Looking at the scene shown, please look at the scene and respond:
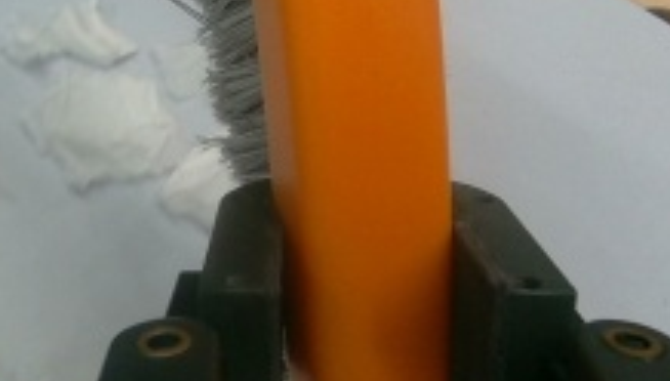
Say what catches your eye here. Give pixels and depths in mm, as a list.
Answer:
- orange handle (354, 90): 85 mm

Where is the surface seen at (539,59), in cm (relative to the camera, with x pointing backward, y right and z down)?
(-29.1, 8.7, -5.6)

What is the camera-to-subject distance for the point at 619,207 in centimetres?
25.6

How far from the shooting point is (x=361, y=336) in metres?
0.09

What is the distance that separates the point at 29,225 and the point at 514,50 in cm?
20.8

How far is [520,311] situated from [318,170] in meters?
0.03

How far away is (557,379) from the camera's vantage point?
76 millimetres

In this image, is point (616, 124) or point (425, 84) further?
point (616, 124)

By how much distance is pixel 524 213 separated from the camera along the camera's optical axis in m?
0.25

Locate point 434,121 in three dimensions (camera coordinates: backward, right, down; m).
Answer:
(-0.087, 0.013, -0.009)

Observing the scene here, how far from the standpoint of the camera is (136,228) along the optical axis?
0.23 meters

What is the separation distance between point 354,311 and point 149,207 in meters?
0.16

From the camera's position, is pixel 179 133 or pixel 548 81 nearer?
pixel 179 133

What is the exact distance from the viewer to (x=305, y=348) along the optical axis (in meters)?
0.09

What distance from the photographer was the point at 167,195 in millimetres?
235

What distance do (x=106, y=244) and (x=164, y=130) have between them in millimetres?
50

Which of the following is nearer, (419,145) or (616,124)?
(419,145)

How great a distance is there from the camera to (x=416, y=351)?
0.09 m
